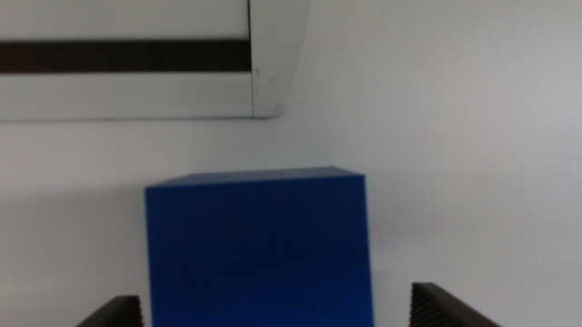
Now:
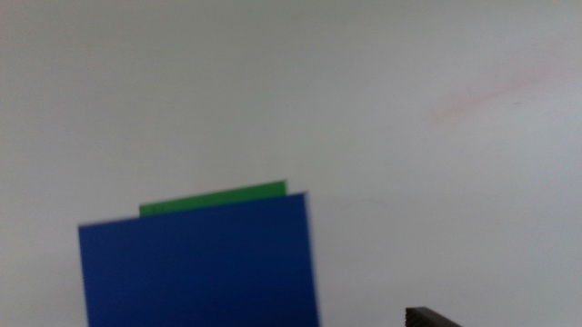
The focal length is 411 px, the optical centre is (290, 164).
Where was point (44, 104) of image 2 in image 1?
out of view
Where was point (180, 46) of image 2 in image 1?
out of view
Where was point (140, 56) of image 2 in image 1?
out of view
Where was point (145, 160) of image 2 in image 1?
out of view
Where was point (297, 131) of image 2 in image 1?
out of view
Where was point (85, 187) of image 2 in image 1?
out of view
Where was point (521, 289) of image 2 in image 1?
out of view
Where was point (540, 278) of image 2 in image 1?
out of view
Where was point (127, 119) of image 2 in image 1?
out of view
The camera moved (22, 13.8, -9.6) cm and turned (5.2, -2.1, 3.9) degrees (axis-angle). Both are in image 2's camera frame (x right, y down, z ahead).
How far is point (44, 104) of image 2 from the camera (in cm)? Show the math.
Same point in image 1: out of view, so can't triangulate
Depth by eye ≈ 23.3 cm
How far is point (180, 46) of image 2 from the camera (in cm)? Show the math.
Same point in image 1: out of view, so can't triangulate
Depth by eye ≈ 22.9 cm
